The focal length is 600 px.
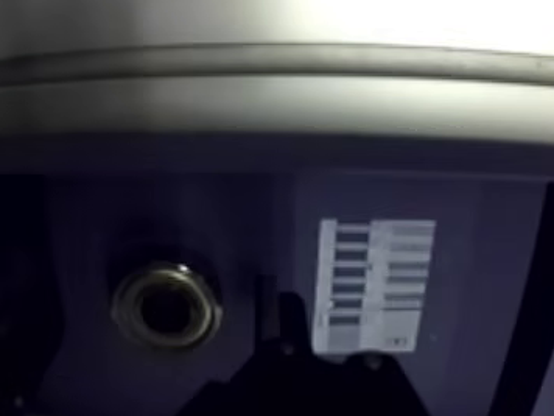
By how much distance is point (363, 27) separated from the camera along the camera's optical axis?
6.33 inches

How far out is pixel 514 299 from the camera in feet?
0.629

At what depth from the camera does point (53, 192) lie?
0.571 ft

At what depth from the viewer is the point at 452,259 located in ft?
0.605

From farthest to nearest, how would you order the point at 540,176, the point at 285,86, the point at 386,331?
1. the point at 386,331
2. the point at 285,86
3. the point at 540,176

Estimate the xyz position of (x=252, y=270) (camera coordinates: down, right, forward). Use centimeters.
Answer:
(1.9, -0.7, 18.5)

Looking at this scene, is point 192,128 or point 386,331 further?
point 386,331

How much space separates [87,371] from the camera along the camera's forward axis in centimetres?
20.1

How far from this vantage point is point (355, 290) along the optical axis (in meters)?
0.188

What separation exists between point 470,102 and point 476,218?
36mm

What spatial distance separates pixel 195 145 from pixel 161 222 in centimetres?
2.8

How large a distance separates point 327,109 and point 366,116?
0.012 meters

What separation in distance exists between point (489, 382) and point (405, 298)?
5.5 centimetres

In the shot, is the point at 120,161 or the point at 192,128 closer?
the point at 120,161

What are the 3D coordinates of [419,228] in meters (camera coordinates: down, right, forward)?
(0.006, 0.044, 0.180)

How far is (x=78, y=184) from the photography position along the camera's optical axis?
17.3 cm

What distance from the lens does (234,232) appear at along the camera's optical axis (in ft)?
0.589

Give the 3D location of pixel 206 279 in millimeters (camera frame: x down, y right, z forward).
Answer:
(21, -21, 178)

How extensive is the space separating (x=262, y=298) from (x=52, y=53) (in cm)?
9.6

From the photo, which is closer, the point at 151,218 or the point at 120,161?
the point at 120,161

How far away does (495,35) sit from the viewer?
161 mm

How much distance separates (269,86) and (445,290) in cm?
8.6

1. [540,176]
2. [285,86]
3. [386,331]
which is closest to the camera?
[540,176]
